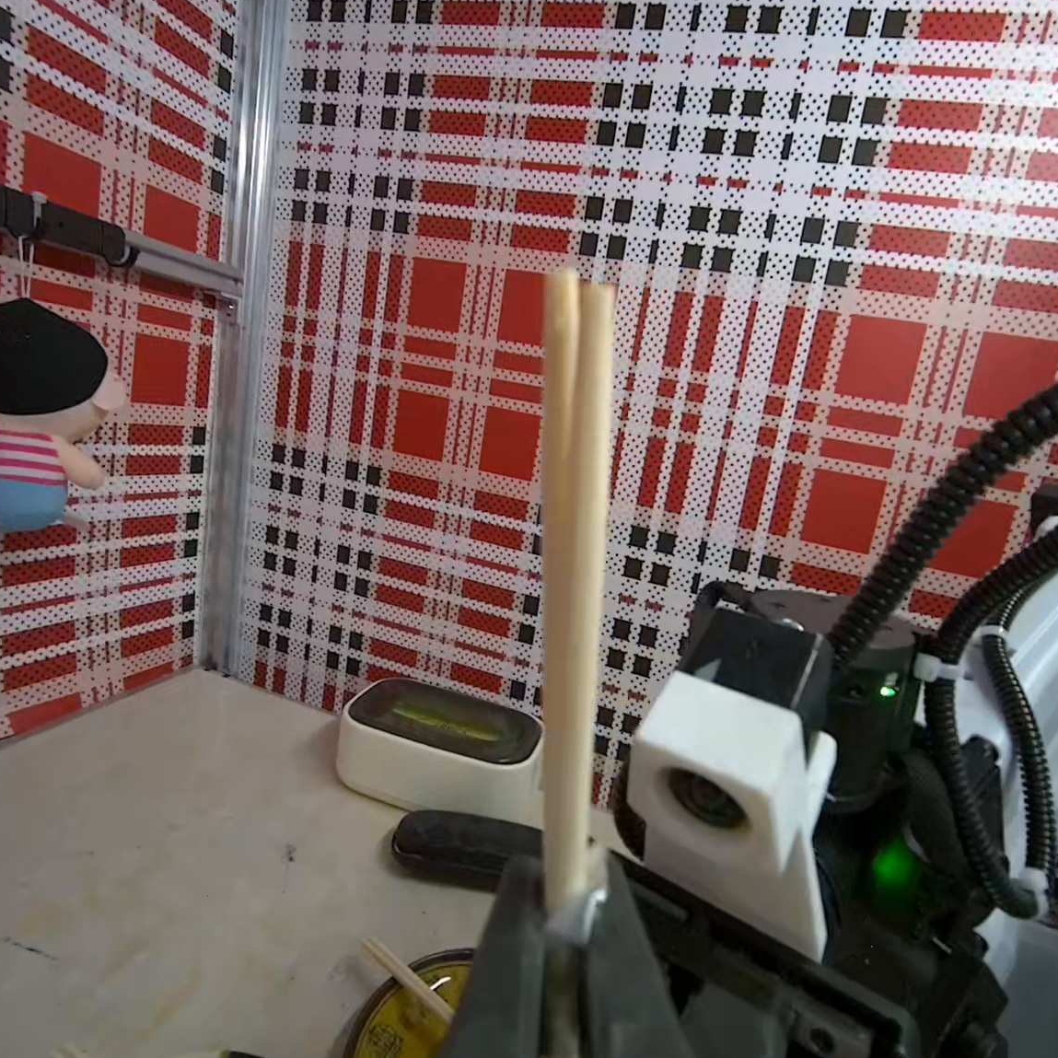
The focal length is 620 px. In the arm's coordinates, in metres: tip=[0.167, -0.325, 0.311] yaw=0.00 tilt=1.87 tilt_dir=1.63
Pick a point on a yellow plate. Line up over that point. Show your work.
Yellow plate: pixel (377, 1031)
Spot straight below the gripper: below the image
Error right in the image ≈ -0.059 m
Error up in the image ≈ 0.237 m
Image right, in the arm's axes = (cos(yaw), sin(yaw)) = (cos(0.00), sin(0.00)) = (1.000, 0.000)
Image up, in the arm's axes = (-sin(yaw), cos(yaw)) = (0.000, 1.000)
Move = error right · image right + error up · image up = -0.059 · (1.000, 0.000) + 0.237 · (0.000, 1.000) = (-0.059, 0.237) m
Target = tip + move = (0.167, -0.325) + (-0.059, 0.237) = (0.108, -0.088) m
Distance to move = √((-0.059)² + 0.237²) = 0.244 m
Already lined up (within 0.02 m)? 0.244 ≥ 0.02, so no
